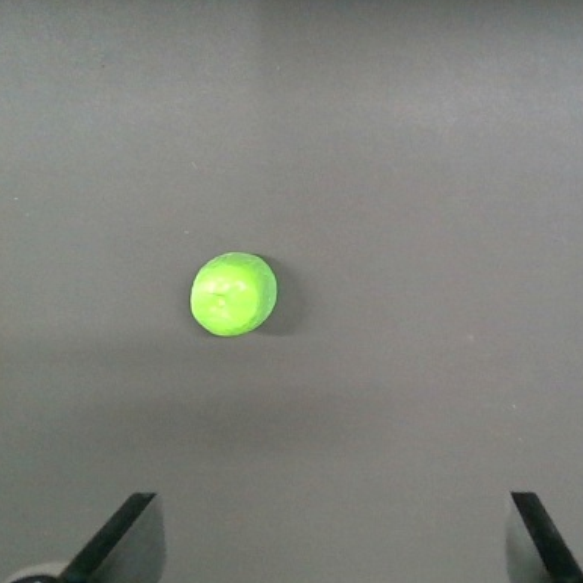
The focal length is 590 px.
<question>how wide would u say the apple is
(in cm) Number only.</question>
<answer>7.8</answer>
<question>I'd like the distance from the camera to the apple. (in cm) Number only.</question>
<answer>50.2</answer>
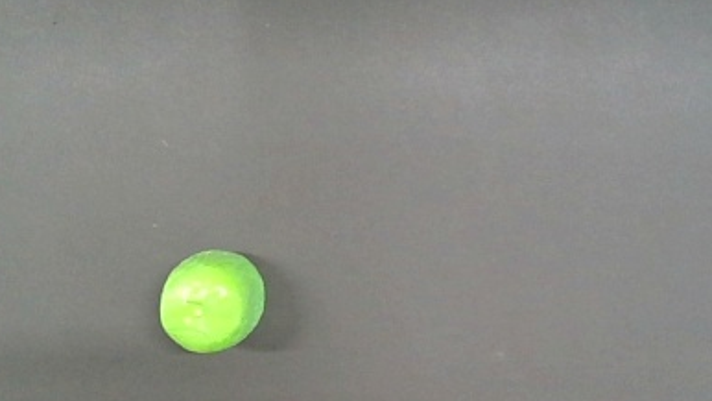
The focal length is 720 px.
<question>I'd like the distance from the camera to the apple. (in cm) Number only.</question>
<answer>50.3</answer>
